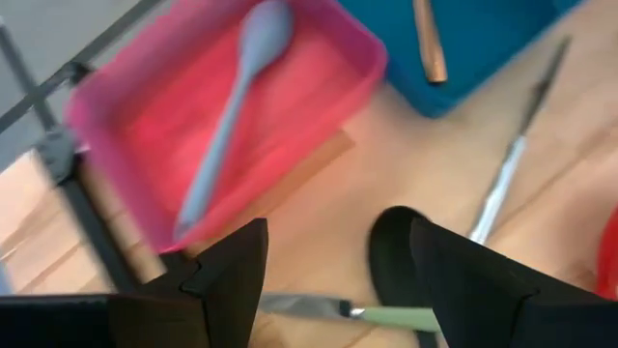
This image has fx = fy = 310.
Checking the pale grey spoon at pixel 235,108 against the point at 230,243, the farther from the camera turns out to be the pale grey spoon at pixel 235,108.
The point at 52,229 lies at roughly 351 mm from the camera.
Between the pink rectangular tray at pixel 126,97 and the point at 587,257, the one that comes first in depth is the point at 587,257.
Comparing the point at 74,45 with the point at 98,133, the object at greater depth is the point at 74,45.
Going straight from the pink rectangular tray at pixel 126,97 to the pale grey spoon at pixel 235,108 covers 128 mm.
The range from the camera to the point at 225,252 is 77 mm.
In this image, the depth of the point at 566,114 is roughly 284 mm.
